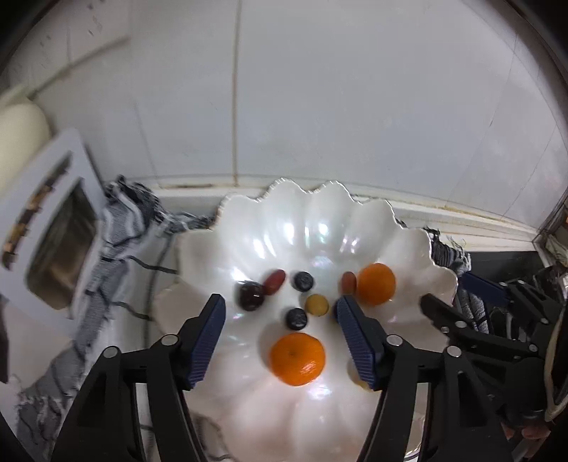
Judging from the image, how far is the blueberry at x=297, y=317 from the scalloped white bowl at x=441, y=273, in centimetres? 16.8 centimetres
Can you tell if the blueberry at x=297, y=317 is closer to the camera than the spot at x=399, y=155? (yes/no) yes
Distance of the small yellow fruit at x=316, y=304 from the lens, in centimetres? 20.5 centimetres
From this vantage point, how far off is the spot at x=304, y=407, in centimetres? 15.2 centimetres
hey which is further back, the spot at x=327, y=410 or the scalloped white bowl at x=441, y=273 the scalloped white bowl at x=441, y=273
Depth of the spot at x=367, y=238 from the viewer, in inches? 10.0 inches
